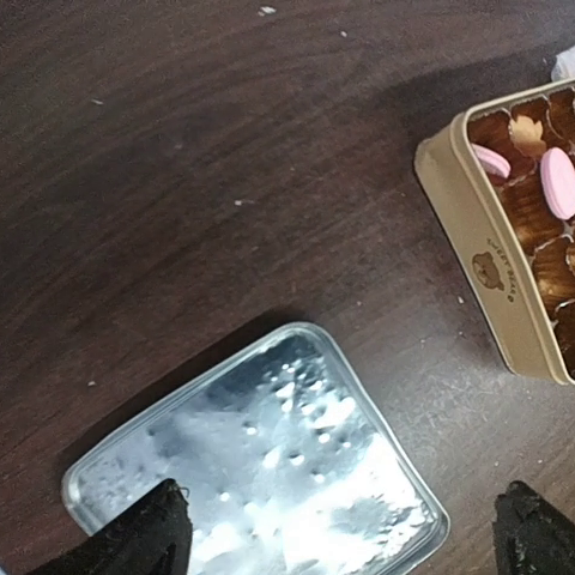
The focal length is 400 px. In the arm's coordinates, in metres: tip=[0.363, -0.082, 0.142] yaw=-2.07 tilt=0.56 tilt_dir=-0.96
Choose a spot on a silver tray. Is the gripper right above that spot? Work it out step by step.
Silver tray: at (302, 484)
Where the gripper would land: (279, 408)
Gap right in the image: about 0.014 m
Gap up in the image: about -0.048 m
Image right, in the arm's axes = (cos(yaw), sin(yaw)) = (cos(-2.07), sin(-2.07)) = (-0.479, -0.878)
Image up, in the arm's axes = (-sin(yaw), cos(yaw)) = (0.878, -0.479)
Move = gap right * image right + gap up * image up = 0.014 * (-0.479, -0.878) + (-0.048) * (0.878, -0.479) = (-0.049, 0.011) m
New position = tip + move = (0.363, -0.082) + (-0.049, 0.011) = (0.314, -0.071) m
Distance to move = sqrt((-0.049)^2 + 0.011^2) = 0.050 m
Lined up (within 0.02 m)? 0.050 >= 0.02, so no
